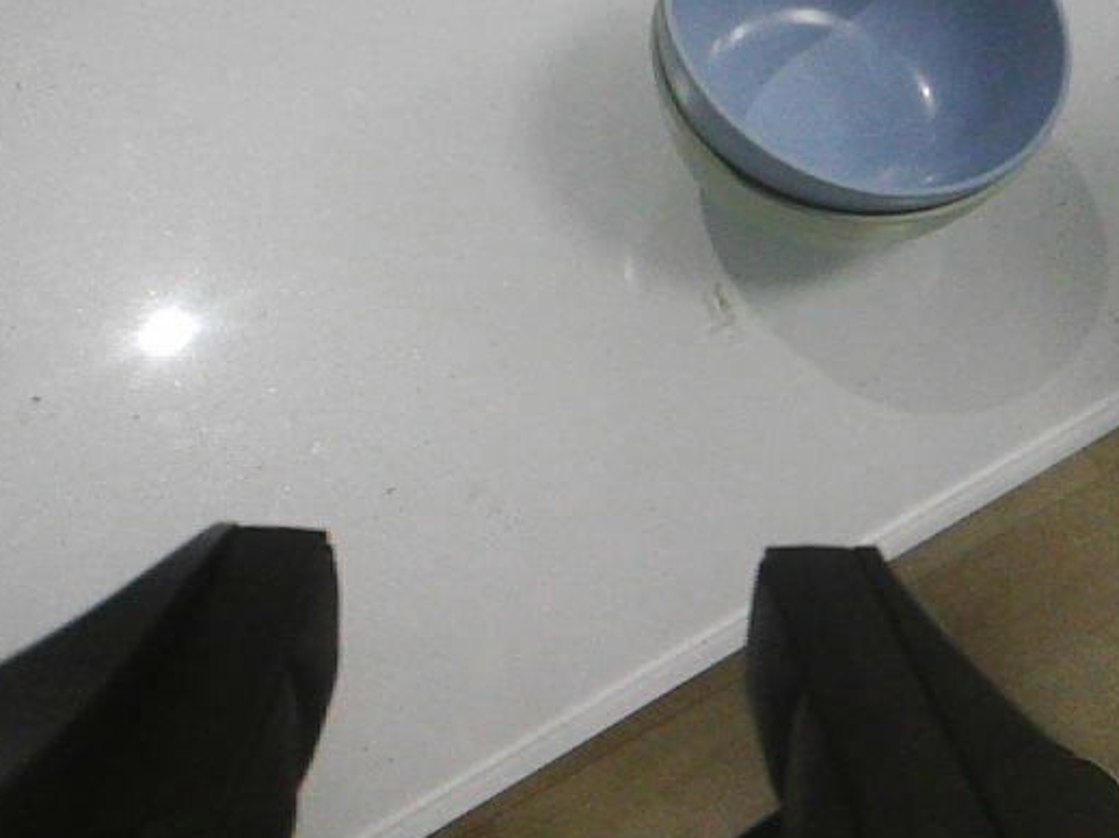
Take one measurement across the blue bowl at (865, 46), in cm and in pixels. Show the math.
True size ~ 12.7 cm
Opposite edges: (662, 53), (1068, 53)
Size in the image = 1068 - 662 = 406 px
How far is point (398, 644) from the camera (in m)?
0.324
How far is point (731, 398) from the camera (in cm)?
35.7
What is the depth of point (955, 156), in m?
0.363
